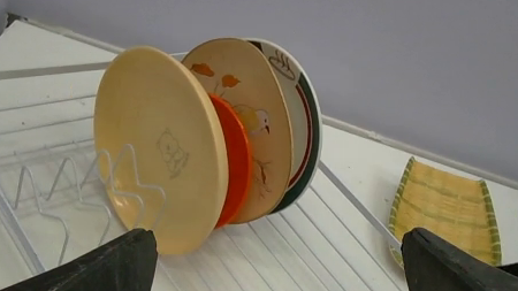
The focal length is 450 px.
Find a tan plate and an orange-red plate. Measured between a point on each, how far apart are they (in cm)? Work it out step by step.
Tan plate: at (153, 108), depth ≈ 40.8 cm
Orange-red plate: at (236, 137), depth ≈ 44.7 cm
Gap in the image plane ≈ 7.4 cm
Depth gap = 44.7 - 40.8 = 3.9 cm
Distance = √(gap in the image plane² + depth gap²) = √(7.4² + 3.9²) = 8.4 cm
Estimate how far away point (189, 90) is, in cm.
36.5
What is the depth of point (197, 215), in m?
0.400
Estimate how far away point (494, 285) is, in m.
0.092
